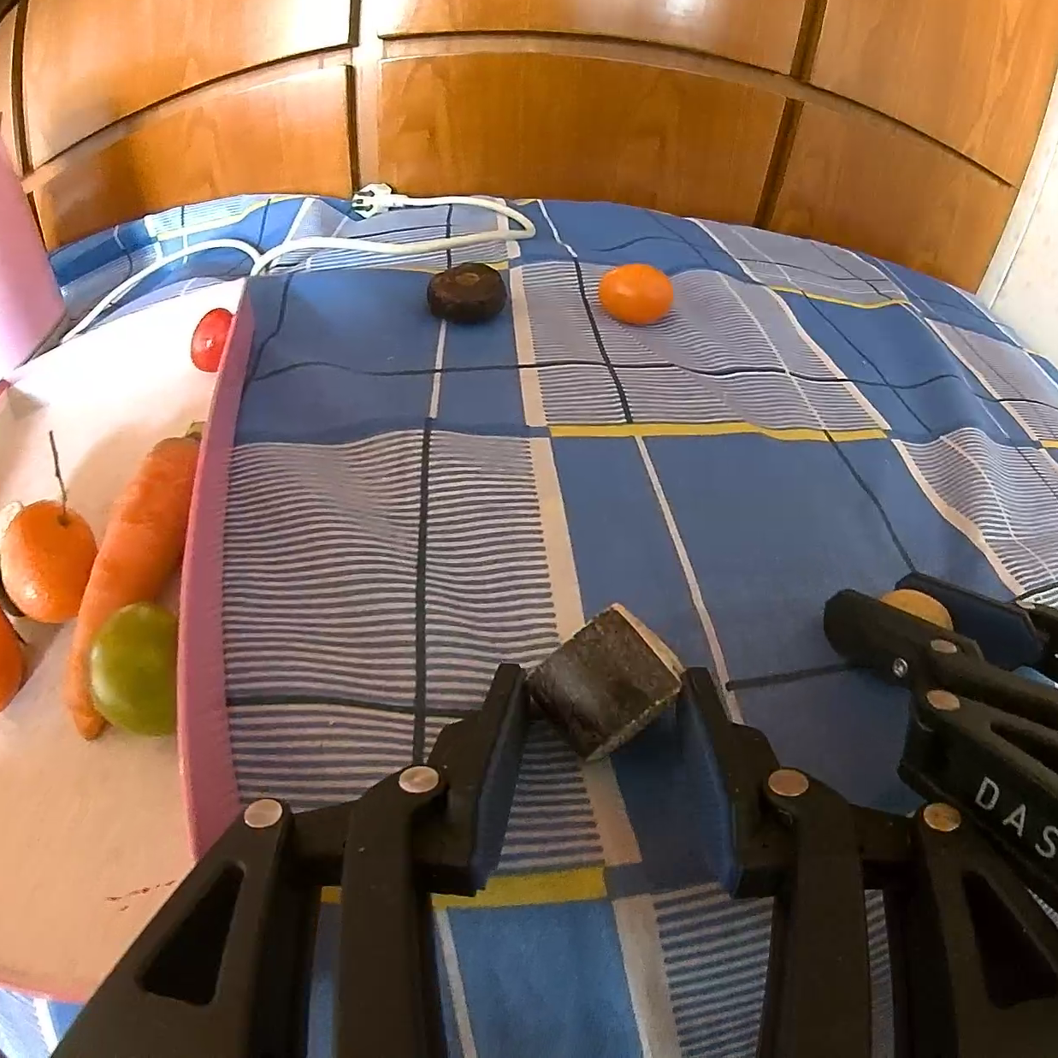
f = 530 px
Question: For my lab report, what is the width of the dark brown chunk?
Answer: approx. 1.1 inches

Question: How much distance separates the camera from the dark round fruit?
Answer: approx. 9.0 inches

Question: Please give distance of the blue checked bedspread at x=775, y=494 from the dark round fruit at x=465, y=291.
Answer: approx. 6.8 inches

Question: Which object has the greater depth, the pink tray or the blue checked bedspread?
Answer: the blue checked bedspread

